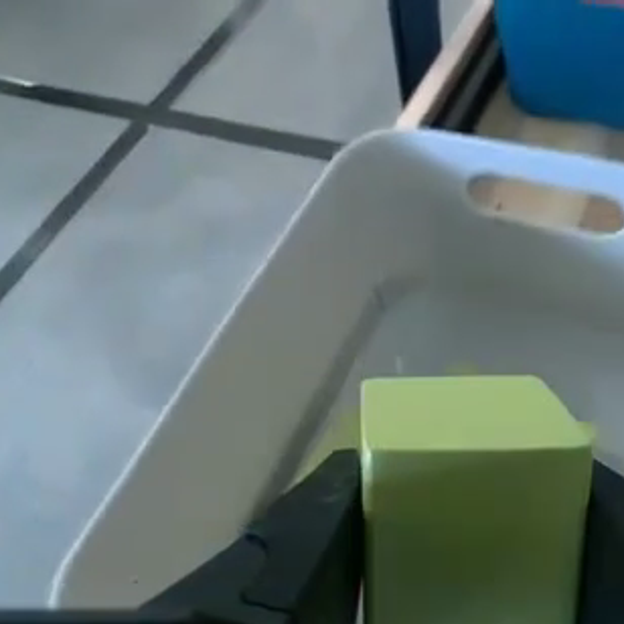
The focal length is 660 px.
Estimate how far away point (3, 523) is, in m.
1.239
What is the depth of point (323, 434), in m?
0.251
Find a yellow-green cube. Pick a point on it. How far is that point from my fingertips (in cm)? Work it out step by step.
Where the fingertips would meet: pixel (462, 486), depth ≈ 11.0 cm
Yellow-green cube: pixel (473, 509), depth ≈ 8.5 cm
Forward = object depth − fingertip depth = 8.5 − 11.0 = -2.5 cm
Right of the fingertips ≈ -0.1 cm
Down from the fingertips ≈ -0.1 cm
Total distance = √(forward² + right² + down²) = √((-2.5)² + (-0.1)² + (-0.1)²) = 2.5 cm
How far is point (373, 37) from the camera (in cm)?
190.8
